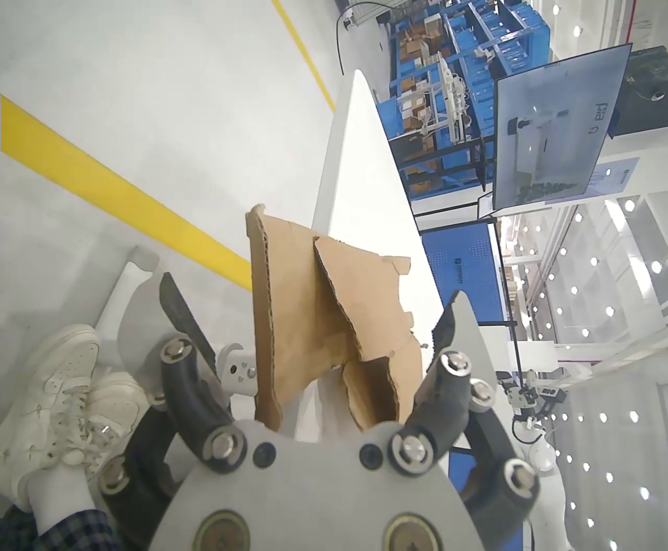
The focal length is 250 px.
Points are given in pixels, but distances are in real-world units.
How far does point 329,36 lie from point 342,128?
7.920 feet

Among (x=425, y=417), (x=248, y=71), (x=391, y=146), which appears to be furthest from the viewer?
(x=391, y=146)

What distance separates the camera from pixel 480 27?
320.8 centimetres

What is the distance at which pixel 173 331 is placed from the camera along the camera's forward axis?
8.5cm

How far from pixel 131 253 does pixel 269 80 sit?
3.482 ft

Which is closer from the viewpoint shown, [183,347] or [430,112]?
[183,347]

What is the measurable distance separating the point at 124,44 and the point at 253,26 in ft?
2.456

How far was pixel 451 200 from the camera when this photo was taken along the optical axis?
321.2 centimetres

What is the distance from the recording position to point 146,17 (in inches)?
25.33

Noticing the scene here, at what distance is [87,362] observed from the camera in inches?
13.96

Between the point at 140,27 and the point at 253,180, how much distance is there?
1.770ft

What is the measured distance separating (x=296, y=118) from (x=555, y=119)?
188.7 cm

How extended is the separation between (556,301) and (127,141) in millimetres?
6649

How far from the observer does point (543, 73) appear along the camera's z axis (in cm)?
143.3

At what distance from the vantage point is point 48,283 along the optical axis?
1.468 feet

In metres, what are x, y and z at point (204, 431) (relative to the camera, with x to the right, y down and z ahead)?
(-0.031, 0.040, 0.065)

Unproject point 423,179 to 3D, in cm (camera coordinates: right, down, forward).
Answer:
(116.8, -112.4, 275.8)

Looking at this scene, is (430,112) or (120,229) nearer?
(120,229)

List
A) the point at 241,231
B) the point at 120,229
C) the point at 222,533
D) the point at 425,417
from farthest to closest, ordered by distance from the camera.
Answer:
the point at 241,231, the point at 120,229, the point at 425,417, the point at 222,533

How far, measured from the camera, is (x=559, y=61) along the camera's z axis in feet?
4.441

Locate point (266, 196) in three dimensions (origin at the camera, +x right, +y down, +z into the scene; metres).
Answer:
(-0.225, -0.358, 1.063)

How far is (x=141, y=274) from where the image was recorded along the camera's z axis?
0.580m

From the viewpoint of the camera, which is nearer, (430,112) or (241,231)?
(241,231)
